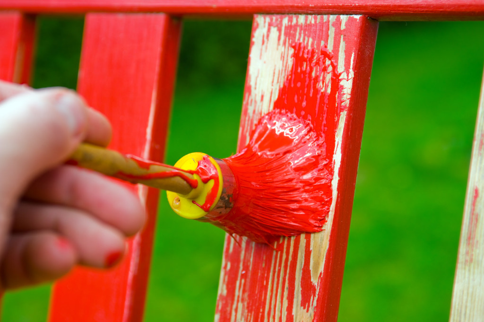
- object width the paintbrush near (x=241, y=181): 0.051 metres
- real distance the paintbrush near (x=241, y=181) to the wooden brush handle near (x=129, y=168): 0.067 metres
